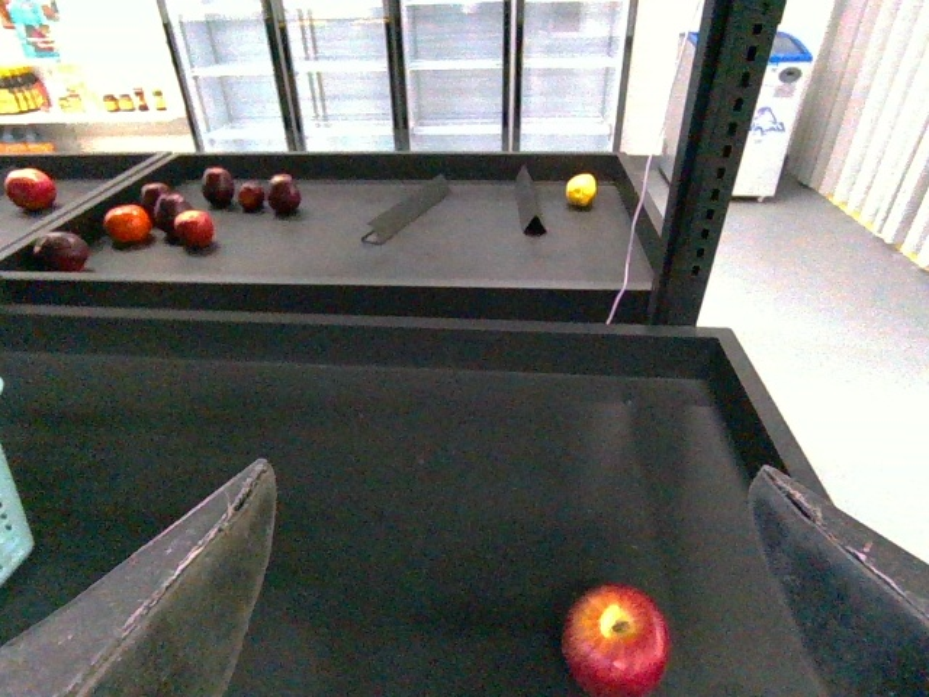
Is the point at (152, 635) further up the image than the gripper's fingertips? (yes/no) No.
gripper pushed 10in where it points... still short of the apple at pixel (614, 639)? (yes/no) No
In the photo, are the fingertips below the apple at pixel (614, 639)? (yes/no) No.
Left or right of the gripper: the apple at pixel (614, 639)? The apple at pixel (614, 639)? right.
